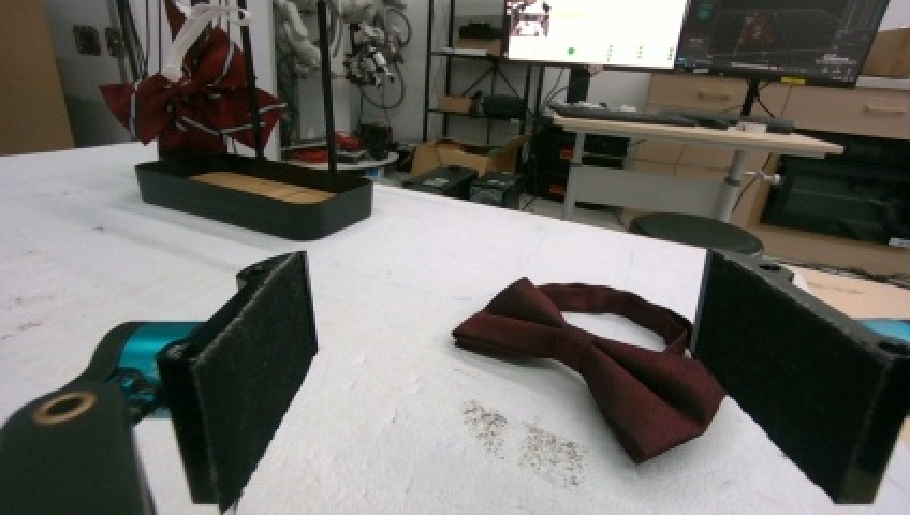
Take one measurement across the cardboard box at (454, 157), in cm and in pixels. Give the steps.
Actual span ≈ 60.4 cm
Edge pixels: (414, 160), (515, 154)
Span in the image = √((515 − 414)² + (160 − 154)²) = 101 px
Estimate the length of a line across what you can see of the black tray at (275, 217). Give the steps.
Actual span ≈ 19.9 cm
Edge pixels: (139, 174), (367, 215)
Span in the image = √((367 − 139)² + (215 − 174)²) = 232 px
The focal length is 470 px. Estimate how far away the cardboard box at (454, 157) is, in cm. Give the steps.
Distance = focal length × actual span / span in the image = 470 × 60.4 / 101 = 281.1 cm
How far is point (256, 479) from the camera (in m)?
0.15
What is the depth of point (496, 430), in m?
0.18
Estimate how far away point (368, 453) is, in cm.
16.8
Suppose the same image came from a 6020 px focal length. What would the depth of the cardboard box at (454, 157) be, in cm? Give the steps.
Distance = focal length × actual span / span in the image = 6020 × 60.4 / 101 = 3600.1 cm
